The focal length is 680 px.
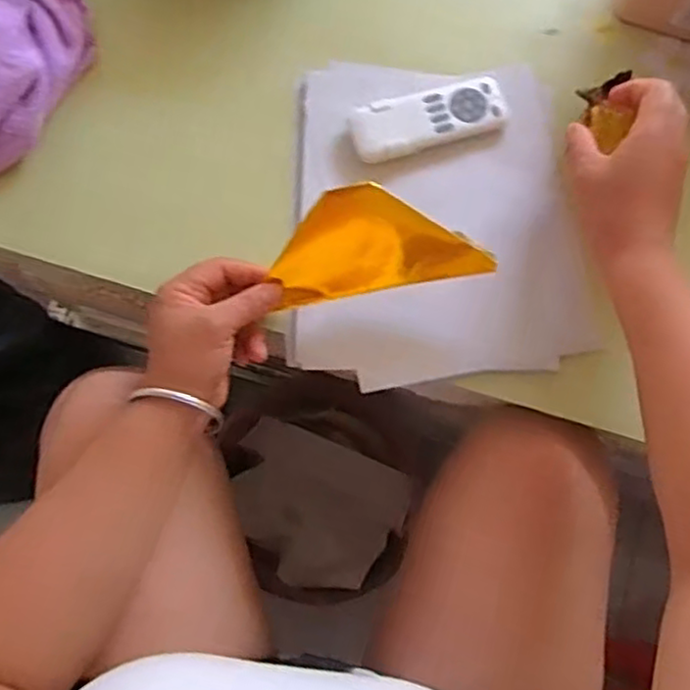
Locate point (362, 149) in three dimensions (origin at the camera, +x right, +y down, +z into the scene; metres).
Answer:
(0.013, -0.152, 0.529)

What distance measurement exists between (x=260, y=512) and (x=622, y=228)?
0.486 m

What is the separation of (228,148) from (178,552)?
349 millimetres

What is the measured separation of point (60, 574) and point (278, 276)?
24.1 cm

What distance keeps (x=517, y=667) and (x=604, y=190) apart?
330 mm

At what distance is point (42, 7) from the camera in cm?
54.8

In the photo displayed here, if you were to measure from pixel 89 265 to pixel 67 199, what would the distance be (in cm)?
6.3

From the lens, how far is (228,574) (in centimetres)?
53.1

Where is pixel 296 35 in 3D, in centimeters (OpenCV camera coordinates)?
(-4.2, -26.7, 58.9)

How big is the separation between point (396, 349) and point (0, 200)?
1.130 ft

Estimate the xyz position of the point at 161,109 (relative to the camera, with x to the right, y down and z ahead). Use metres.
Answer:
(-0.156, -0.200, 0.580)

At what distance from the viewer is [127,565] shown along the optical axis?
1.498 ft

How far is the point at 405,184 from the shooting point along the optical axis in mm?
537

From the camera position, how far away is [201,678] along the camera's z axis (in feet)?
1.153

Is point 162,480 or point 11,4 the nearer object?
point 162,480

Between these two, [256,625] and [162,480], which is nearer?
[162,480]

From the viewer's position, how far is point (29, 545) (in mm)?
418

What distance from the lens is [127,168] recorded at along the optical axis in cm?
58.6

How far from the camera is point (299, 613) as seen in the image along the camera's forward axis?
604mm

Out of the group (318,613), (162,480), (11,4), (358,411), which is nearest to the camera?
(162,480)

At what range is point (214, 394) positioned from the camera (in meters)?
0.466

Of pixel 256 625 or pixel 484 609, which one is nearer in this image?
pixel 484 609

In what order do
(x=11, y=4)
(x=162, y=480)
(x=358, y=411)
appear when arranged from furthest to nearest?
(x=358, y=411)
(x=11, y=4)
(x=162, y=480)
